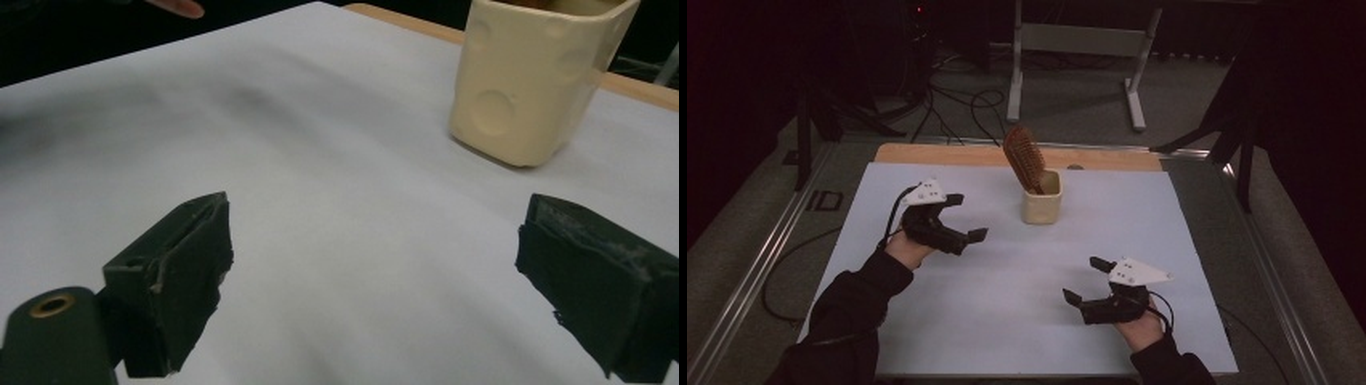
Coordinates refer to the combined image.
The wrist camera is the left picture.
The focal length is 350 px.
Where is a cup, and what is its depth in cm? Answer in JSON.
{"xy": [537, 76], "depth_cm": 21.2}
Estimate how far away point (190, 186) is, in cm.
26.6
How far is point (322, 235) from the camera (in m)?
0.226
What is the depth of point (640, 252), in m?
0.063
